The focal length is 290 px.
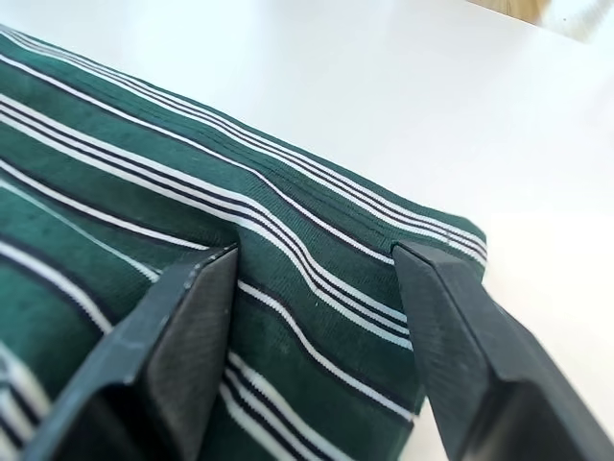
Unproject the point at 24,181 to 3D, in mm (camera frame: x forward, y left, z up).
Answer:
(87, 86, 19)

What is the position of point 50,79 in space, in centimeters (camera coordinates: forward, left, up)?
(10.9, 10.0, 6.4)

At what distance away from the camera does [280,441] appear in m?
0.070

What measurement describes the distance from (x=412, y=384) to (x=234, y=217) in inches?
2.81

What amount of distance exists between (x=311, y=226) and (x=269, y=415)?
0.184 feet

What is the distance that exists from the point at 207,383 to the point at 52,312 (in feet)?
0.127

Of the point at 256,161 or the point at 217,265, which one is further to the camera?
the point at 256,161

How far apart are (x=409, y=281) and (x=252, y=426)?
5.4 centimetres

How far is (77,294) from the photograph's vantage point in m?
0.071

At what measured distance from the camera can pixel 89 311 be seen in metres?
0.071

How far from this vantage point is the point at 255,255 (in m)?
0.089

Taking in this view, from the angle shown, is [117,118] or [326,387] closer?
[326,387]

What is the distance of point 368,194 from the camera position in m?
0.111

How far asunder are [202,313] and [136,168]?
0.192 feet

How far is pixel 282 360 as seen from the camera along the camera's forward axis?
77mm

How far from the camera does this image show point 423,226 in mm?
107

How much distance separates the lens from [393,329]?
0.085 meters

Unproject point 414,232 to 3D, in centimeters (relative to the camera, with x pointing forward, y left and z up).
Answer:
(10.5, -3.7, 0.5)

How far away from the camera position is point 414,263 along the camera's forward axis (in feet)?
0.249

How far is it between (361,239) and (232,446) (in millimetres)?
68
